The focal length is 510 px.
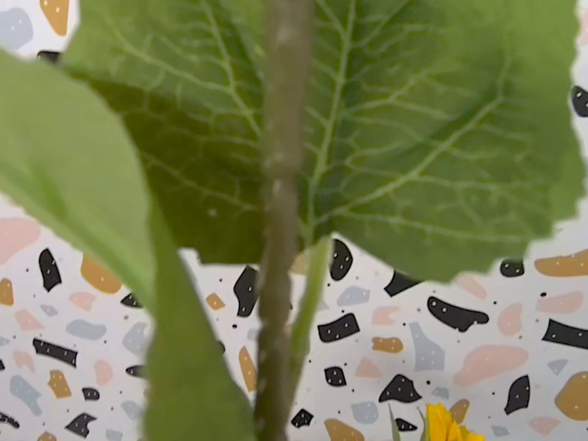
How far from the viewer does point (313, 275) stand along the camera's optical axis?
83 millimetres

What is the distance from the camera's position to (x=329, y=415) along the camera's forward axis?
590mm

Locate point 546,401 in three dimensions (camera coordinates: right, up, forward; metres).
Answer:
(0.258, -0.173, 0.553)

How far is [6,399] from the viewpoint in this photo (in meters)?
0.620

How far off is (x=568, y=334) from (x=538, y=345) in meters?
0.029

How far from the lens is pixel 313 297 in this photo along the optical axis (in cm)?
8.7

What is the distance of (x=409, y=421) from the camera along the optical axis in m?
0.582

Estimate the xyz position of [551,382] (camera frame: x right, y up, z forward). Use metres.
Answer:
(0.259, -0.152, 0.541)

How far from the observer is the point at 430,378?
1.820ft

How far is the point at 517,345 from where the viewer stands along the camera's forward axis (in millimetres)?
526

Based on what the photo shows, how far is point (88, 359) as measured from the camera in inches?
22.96

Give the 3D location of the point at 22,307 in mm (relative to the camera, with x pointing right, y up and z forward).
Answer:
(-302, -90, 557)

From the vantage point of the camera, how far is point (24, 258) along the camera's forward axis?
52.9 centimetres
